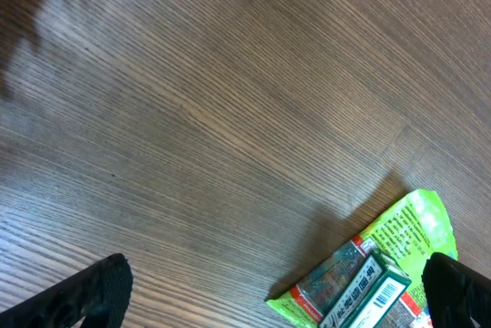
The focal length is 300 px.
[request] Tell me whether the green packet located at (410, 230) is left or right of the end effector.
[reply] Right, I think.
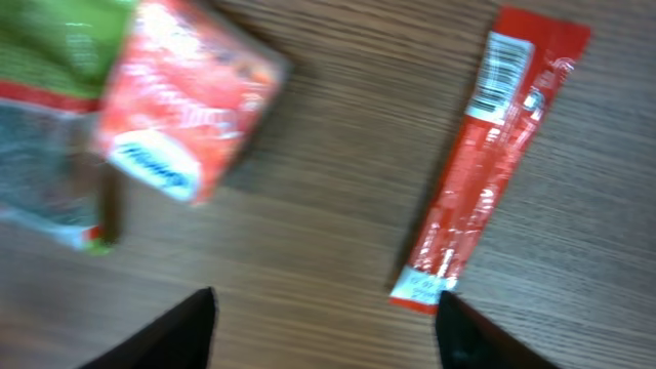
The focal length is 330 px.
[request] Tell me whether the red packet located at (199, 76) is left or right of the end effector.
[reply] Left, I think.
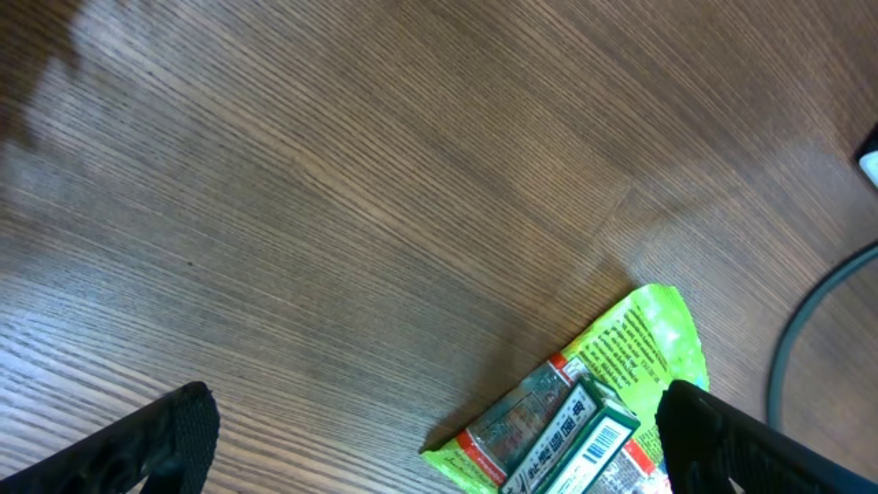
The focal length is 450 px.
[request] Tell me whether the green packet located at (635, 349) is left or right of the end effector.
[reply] Right, I think.
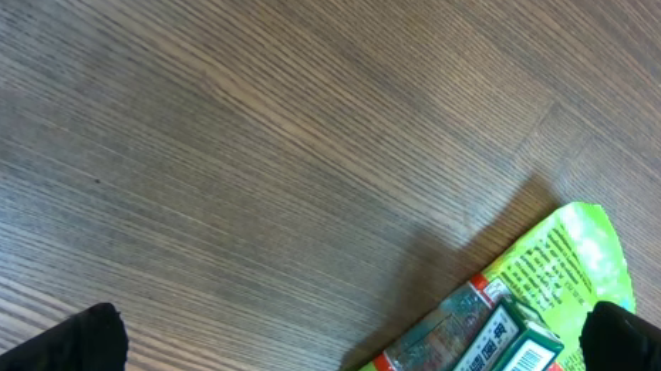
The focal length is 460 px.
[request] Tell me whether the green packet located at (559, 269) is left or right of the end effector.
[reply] Right, I think.
